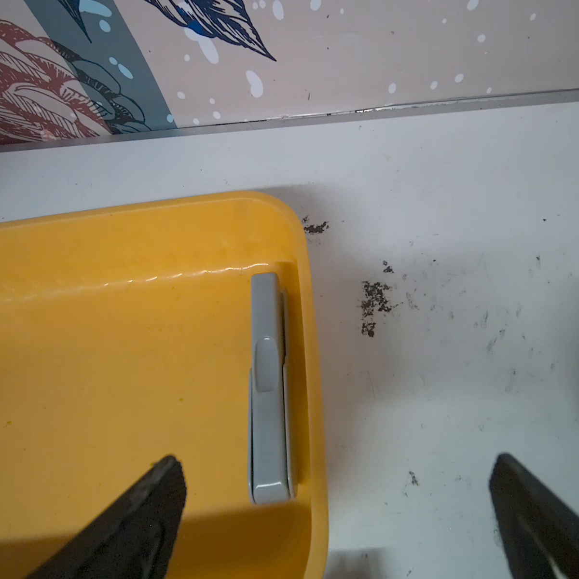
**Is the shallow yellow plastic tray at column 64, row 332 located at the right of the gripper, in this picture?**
Nope

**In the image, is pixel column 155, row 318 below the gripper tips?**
Nope

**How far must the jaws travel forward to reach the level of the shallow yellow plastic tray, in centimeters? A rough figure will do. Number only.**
16

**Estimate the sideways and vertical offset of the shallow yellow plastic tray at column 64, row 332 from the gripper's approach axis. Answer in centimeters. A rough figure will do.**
23 left, 7 down

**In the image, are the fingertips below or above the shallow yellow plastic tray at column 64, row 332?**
Below

